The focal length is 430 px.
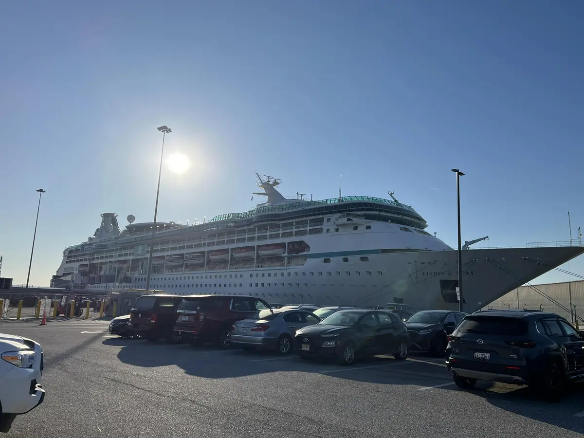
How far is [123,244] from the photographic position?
62.8 metres

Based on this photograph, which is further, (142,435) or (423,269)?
(423,269)

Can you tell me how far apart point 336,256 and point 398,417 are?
90.3ft

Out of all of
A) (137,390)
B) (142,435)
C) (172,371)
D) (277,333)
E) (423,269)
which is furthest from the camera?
(423,269)

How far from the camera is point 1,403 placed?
404 cm

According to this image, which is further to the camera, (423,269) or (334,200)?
(334,200)

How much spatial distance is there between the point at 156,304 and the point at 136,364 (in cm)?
600

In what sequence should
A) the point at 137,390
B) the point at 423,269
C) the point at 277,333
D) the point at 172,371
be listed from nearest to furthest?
the point at 137,390
the point at 172,371
the point at 277,333
the point at 423,269

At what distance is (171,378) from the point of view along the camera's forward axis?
8102 mm

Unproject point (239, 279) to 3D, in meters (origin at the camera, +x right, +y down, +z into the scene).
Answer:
(-5.10, 5.80, 41.56)

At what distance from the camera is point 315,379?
859cm

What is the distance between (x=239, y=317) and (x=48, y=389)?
25.8ft

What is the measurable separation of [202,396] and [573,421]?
5.30 m

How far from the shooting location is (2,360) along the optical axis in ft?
13.8

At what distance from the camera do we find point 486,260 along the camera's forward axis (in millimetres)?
26938

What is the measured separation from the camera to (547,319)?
7.96 meters

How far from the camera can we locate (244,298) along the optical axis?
49.4ft

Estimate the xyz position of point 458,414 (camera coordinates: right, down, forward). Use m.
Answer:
(2.36, 2.76, 6.09)

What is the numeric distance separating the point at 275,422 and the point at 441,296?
2539 cm

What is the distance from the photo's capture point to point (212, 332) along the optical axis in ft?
45.3

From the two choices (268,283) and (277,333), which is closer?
(277,333)

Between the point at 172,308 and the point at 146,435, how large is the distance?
1148 cm

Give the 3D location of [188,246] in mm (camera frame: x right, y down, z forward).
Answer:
(-12297, 3197, 50969)
